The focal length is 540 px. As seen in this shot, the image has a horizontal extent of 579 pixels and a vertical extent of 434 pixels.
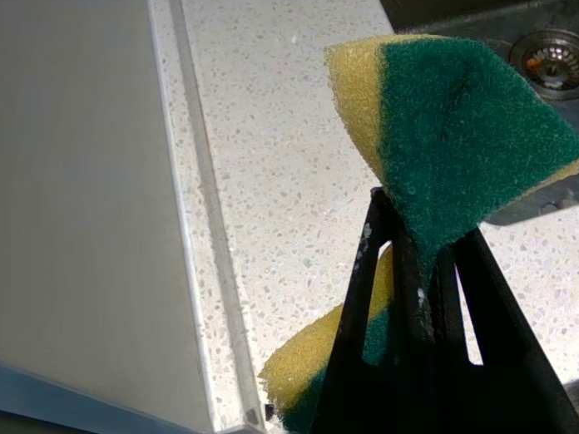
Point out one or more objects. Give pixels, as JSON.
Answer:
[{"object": "grey panel", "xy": [5, 164]}, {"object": "green-and-yellow sponge", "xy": [454, 131]}]

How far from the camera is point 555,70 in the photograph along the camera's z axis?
1.963 feet

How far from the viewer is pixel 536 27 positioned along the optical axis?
0.632 m

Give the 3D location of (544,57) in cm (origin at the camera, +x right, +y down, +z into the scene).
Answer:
(29.8, -18.8, 60.7)

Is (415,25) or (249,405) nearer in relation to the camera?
(249,405)

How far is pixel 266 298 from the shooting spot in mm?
303

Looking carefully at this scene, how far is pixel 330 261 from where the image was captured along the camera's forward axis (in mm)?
307

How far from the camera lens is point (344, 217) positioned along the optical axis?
1.034 ft

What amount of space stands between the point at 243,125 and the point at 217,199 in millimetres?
51

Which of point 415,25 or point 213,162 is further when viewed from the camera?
point 415,25

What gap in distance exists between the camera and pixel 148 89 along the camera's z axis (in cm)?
35.6

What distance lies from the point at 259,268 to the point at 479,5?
1.644 ft

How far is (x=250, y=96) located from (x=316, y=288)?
0.439 ft

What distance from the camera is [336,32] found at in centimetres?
36.8

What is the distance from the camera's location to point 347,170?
0.328 metres

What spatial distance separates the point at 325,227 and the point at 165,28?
17.8 cm

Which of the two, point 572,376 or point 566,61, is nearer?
point 572,376

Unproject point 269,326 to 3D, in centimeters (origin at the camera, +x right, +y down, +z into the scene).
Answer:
(-1.0, 5.9, 29.6)
